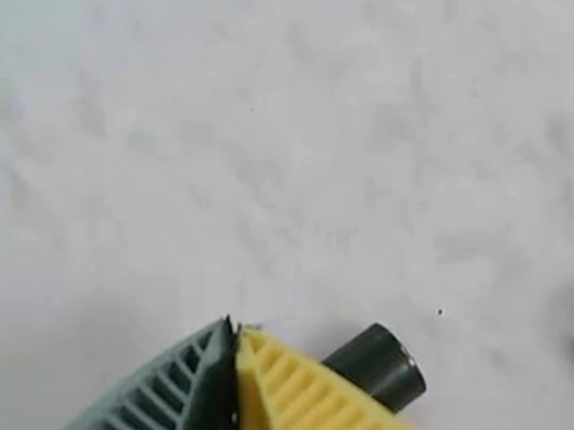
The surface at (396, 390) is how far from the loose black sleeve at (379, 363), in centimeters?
0.7 cm.
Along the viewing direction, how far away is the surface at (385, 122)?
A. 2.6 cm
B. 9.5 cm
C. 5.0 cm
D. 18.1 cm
D
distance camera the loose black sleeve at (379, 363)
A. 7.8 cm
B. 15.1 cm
B
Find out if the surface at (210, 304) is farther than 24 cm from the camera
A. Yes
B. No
B
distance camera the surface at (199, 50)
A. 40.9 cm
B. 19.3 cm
B
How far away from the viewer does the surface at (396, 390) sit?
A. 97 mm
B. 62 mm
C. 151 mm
C
